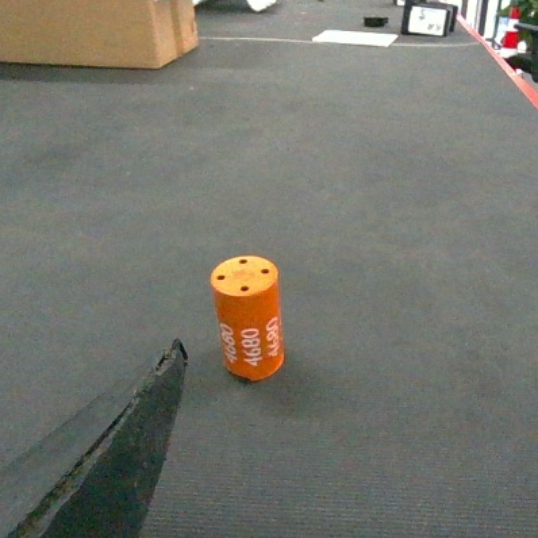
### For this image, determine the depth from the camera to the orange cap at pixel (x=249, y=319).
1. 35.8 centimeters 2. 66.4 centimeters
1

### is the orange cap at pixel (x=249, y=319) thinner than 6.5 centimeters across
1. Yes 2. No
1

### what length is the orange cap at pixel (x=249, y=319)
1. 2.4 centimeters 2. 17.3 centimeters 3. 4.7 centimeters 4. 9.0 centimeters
4

